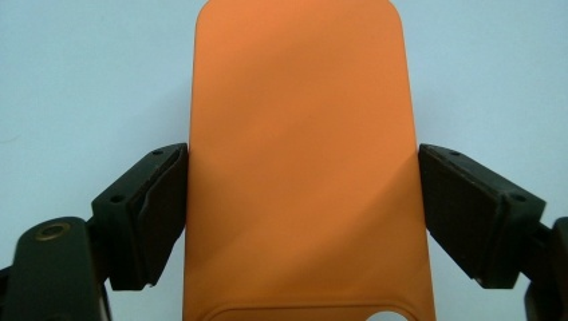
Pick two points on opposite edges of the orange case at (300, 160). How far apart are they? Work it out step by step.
True size ≈ 6.7 cm
Endpoints: (190, 160), (417, 160)
Size in pixels = 417 - 190 = 227 px
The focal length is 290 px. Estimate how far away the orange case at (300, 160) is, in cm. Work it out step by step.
Distance = focal length · true size / size in pixels = 290 · 6.7 / 227 = 8.6 cm
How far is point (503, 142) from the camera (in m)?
0.181
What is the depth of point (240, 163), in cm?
8.4
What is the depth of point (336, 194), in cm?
8.3
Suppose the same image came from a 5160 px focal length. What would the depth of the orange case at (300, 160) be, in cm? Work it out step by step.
Distance = focal length · true size / size in pixels = 5160 · 6.7 / 227 = 152.3 cm
